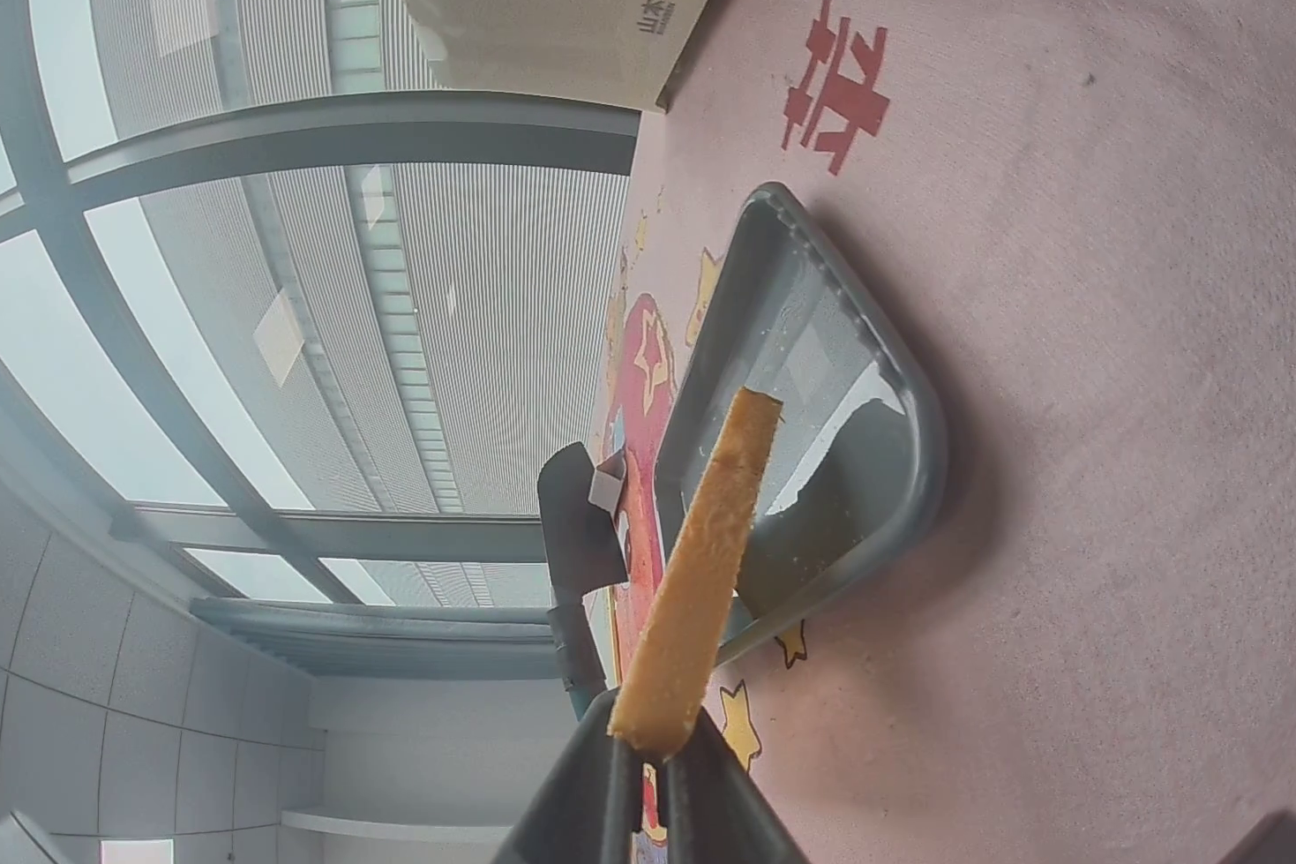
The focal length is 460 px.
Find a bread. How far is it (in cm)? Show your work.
Pixel: (698, 576)
Edges: (667, 564), (735, 587)
Size in pixels = sqrt((735 - 667)^2 + (587 - 564)^2) = 72 px
Real size: about 1.2 cm
Depth = focal length * real size / size in pixels = 460 * 1.2 / 72 = 7.7 cm
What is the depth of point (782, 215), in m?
0.10
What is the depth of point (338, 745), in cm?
282.1
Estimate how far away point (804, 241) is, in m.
0.09
